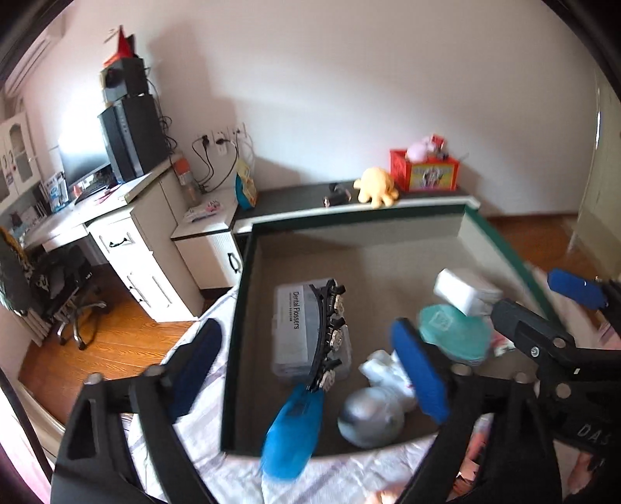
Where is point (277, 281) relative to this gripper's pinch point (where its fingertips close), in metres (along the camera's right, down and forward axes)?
(-0.031, -0.005, 0.135)

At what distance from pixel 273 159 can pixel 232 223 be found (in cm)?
41.1

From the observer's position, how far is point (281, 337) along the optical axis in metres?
0.178

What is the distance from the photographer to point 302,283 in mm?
218

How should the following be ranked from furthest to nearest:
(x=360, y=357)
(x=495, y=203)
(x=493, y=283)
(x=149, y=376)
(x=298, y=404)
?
(x=495, y=203)
(x=493, y=283)
(x=360, y=357)
(x=298, y=404)
(x=149, y=376)

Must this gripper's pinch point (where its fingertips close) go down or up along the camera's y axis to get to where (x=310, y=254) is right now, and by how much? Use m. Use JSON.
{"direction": "up", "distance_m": 0.036}

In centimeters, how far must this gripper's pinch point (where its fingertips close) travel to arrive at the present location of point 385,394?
7.4

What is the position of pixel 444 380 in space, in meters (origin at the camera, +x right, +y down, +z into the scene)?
(0.045, 0.041, 0.061)

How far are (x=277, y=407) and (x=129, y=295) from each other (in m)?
1.664

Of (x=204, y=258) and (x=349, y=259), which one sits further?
(x=204, y=258)

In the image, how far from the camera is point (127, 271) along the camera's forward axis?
0.866m

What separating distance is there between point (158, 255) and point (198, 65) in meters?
0.927

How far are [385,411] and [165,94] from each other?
4.603 ft

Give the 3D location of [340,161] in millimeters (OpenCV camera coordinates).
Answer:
(181, -490, 1176)

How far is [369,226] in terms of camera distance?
0.277 m

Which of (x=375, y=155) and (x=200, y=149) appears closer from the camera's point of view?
(x=200, y=149)

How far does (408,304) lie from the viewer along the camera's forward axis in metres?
0.223

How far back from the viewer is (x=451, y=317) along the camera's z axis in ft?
0.548

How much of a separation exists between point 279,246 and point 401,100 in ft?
3.801

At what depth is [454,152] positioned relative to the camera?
1127mm

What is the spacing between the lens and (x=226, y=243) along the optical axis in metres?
0.988

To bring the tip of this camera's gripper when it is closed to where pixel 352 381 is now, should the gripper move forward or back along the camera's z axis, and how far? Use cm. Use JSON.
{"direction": "forward", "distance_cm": 3.9}

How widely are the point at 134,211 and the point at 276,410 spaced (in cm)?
87.4

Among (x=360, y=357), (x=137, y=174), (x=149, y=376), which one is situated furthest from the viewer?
(x=137, y=174)

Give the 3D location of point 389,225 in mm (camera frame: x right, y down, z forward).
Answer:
(102, -36, 277)

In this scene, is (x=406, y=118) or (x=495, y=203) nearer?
(x=406, y=118)

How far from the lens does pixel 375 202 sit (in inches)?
38.85
